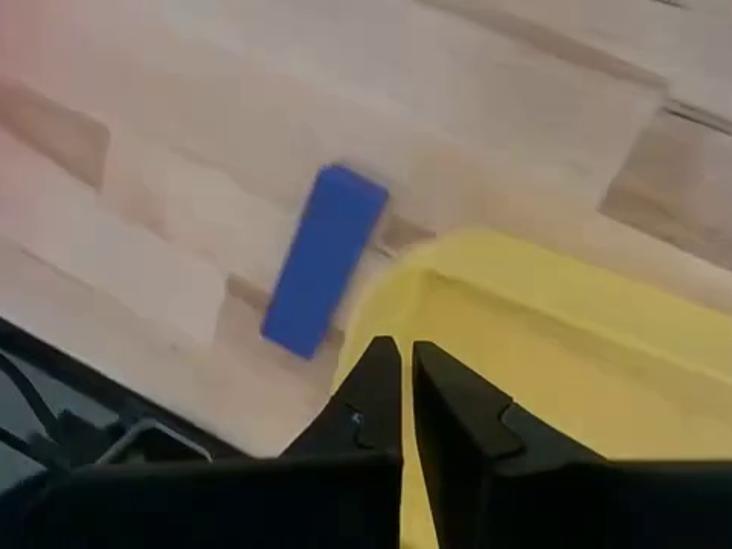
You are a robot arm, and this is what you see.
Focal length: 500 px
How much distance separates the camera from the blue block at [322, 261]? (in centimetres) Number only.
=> 19.0
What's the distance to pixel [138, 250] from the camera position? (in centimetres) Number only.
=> 23.0
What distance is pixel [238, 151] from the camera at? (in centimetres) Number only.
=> 19.7
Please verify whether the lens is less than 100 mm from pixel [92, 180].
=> nope
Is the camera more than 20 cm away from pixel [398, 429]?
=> nope
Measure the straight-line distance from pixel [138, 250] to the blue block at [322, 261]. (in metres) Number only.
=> 0.098
